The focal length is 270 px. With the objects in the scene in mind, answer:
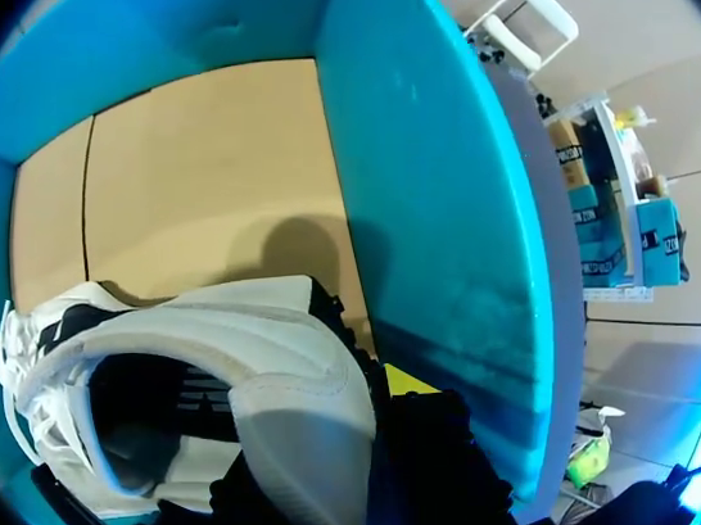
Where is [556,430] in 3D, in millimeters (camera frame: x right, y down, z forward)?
(299, 247, 251)

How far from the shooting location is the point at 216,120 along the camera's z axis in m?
0.164

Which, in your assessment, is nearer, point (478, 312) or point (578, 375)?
point (478, 312)

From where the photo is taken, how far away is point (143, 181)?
0.485 ft

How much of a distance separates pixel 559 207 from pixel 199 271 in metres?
0.390

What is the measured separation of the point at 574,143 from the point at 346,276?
114.7cm

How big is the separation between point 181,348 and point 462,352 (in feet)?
0.320

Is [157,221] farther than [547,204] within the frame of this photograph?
No

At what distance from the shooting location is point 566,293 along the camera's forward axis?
25.9 cm

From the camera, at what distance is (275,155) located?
0.175 meters

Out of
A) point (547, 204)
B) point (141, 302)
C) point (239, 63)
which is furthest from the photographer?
point (547, 204)

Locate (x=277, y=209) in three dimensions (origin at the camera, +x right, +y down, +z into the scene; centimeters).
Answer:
(-4.8, -3.5, 17.4)

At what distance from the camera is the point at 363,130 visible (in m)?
0.131

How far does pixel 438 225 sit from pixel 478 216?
2.1 centimetres

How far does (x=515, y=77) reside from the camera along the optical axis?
272mm

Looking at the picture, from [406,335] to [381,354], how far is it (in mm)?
53

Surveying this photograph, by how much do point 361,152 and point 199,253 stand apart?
12.0 cm

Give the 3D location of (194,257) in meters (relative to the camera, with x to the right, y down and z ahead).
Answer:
(-0.103, -0.004, 0.158)

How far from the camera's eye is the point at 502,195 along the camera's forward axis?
6.0 centimetres

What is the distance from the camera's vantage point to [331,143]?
0.606ft

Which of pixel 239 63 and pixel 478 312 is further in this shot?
pixel 239 63

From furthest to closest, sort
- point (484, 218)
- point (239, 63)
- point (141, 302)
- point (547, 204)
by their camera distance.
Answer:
point (547, 204) → point (239, 63) → point (141, 302) → point (484, 218)

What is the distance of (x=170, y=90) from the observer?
0.152 m
